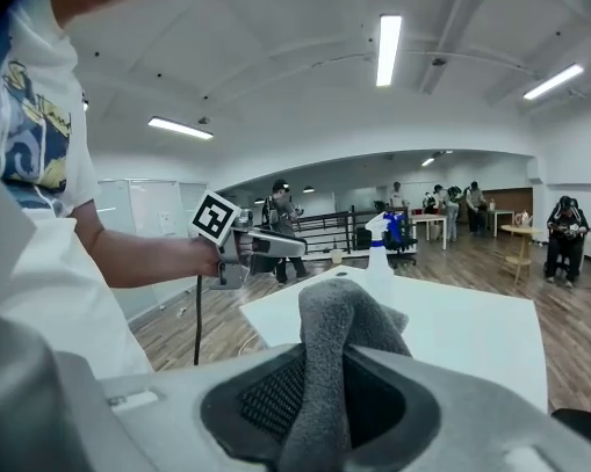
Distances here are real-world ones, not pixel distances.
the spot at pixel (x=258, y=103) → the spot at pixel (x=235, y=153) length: 1.2 m.
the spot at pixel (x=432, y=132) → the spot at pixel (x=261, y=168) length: 3.6 m.
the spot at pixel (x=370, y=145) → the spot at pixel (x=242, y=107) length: 2.7 m.
